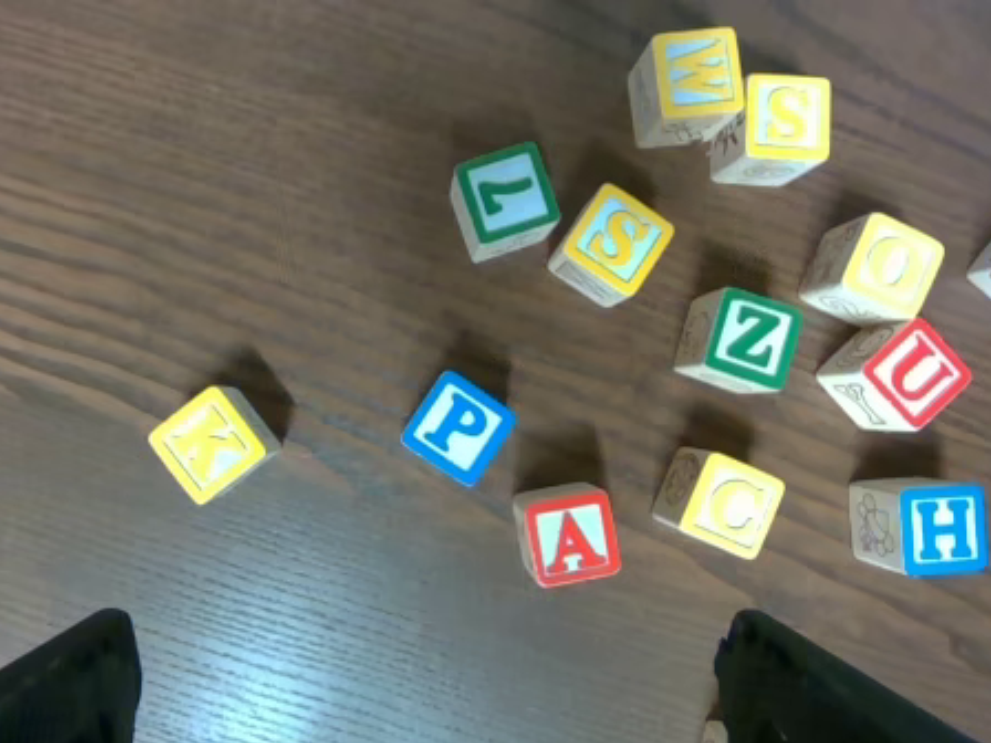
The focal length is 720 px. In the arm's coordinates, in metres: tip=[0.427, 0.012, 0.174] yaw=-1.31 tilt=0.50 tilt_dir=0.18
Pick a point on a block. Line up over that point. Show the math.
Block: pixel (569, 534)
Where the gripper would land: (399, 508)
Error right in the image ≈ 0.057 m
Error up in the image ≈ -0.006 m
Image right, in the arm's axes = (cos(yaw), sin(yaw)) = (cos(-1.31), sin(-1.31)) = (0.258, -0.966)
Image up, in the arm's axes = (-sin(yaw), cos(yaw)) = (0.966, 0.258)
Move = error right * image right + error up * image up = 0.057 * (0.258, -0.966) + (-0.006) * (0.966, 0.258) = (0.009, -0.057) m
Goal = tip + move = (0.427, 0.012) + (0.009, -0.057) = (0.436, -0.045) m
Length of the move = sqrt(0.009^2 + (-0.057)^2) = 0.058 m
Lined up to begin with (within 0.02 m)? 0.058 >= 0.02, so no
